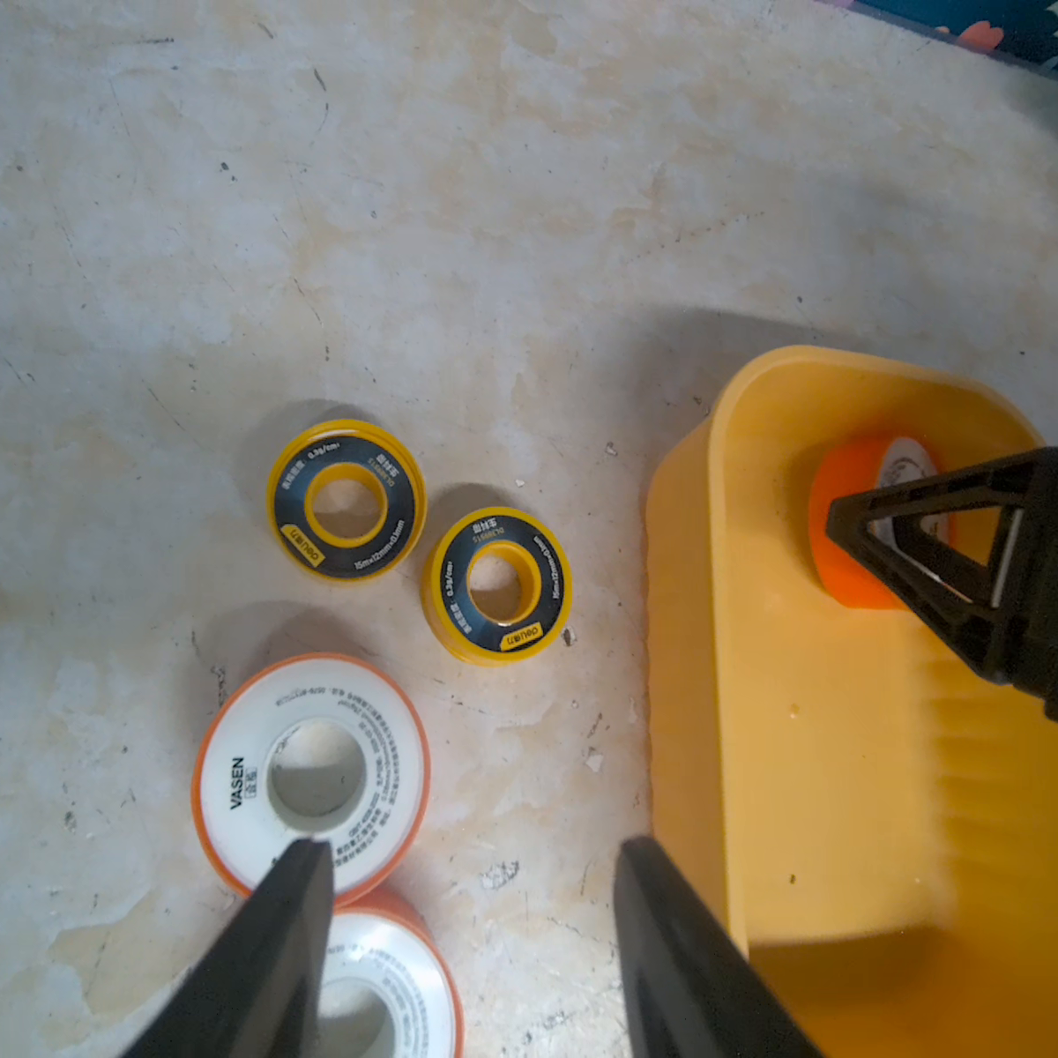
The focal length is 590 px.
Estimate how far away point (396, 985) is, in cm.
17.7
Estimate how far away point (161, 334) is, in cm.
22.3
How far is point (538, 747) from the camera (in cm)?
22.7
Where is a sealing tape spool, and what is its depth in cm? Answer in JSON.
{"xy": [313, 755], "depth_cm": 20.9}
